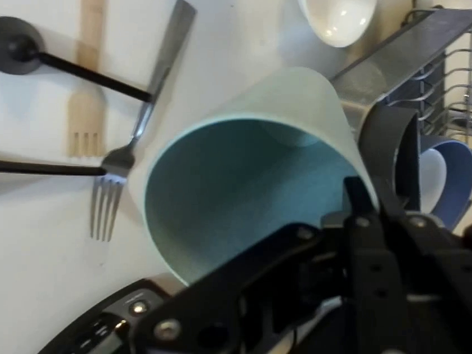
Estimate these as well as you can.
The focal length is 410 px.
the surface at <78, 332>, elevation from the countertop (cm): 2.2
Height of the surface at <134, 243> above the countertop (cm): 0.0
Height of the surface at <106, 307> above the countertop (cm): 1.9
